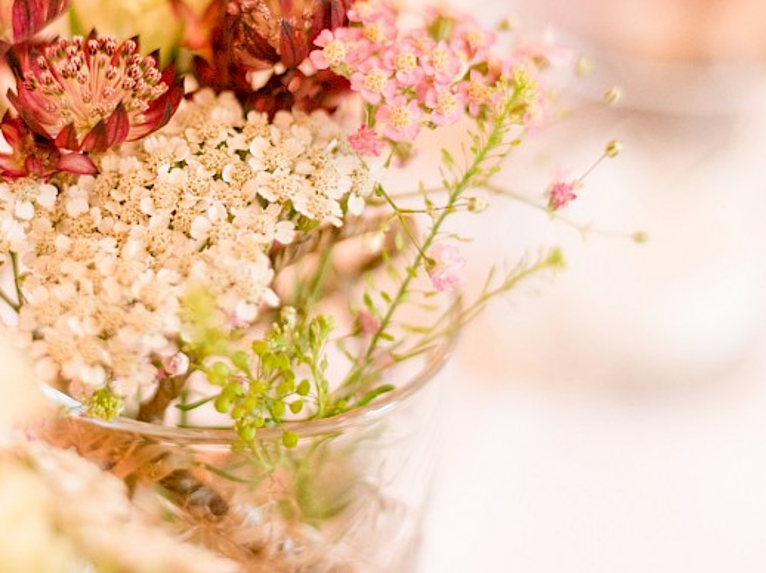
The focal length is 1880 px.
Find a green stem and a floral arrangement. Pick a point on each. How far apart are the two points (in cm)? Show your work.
Green stem: pixel (428, 242), depth ≈ 31.7 cm
Floral arrangement: pixel (210, 175), depth ≈ 31.3 cm
Offset in the image plane ≈ 3.8 cm
Depth offset = 31.7 - 31.3 = 0.4 cm
Total distance = √(offset in the image plane² + depth offset²) = √(3.8² + 0.4²) = 3.8 cm
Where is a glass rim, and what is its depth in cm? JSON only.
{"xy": [274, 430], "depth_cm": 31.8}
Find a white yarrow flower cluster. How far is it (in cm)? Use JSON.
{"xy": [127, 238], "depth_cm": 31.2}
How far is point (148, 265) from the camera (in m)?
0.31
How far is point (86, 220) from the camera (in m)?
0.32
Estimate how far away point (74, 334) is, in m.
0.30
